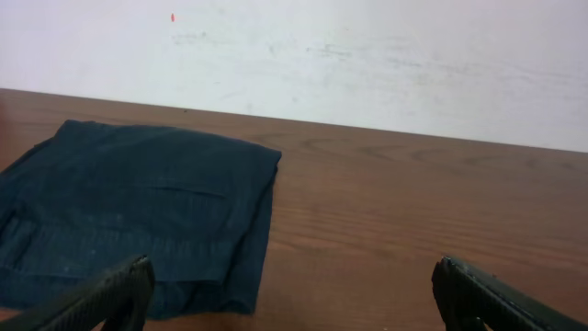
Operator: Is the spot at (417, 233) more in the foreground than the pale wall at (368, 55)? Answer yes or no.
Robot: yes
Operator: How much is the distance from the spot at (392, 57) to the pale wall at (368, 55)?
Robot: I get 45 millimeters.
Operator: Find the distance between the spot at (148, 117) and the spot at (18, 116).
Robot: I get 198 millimeters.
